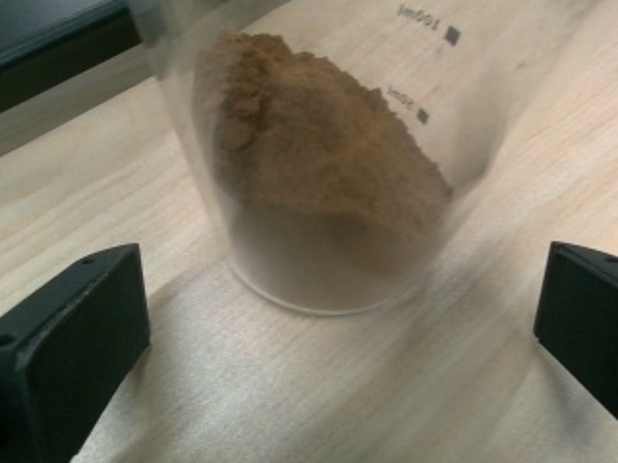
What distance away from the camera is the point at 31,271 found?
12.2cm

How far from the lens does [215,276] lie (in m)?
0.124

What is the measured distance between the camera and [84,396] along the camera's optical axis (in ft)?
0.224

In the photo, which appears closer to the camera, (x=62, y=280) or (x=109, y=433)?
(x=62, y=280)

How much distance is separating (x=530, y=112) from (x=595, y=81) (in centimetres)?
3.5

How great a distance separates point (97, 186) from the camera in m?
0.137

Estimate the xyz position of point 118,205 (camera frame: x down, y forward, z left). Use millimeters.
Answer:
(-8, 134, 61)

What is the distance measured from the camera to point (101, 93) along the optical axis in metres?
0.154

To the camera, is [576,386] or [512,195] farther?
[512,195]

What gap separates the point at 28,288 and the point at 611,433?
0.515ft

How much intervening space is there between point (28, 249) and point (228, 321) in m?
0.067

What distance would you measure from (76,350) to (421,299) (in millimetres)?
90

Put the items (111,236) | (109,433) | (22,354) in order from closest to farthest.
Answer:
(22,354)
(109,433)
(111,236)

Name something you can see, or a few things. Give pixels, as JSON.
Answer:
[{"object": "brown-powder jar", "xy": [325, 164]}]

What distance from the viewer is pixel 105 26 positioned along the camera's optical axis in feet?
0.481

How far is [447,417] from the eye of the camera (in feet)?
0.356

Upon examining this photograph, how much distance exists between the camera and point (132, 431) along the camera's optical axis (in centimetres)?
10.4

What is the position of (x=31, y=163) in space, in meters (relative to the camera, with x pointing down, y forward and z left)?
(-0.023, 0.140, 0.094)
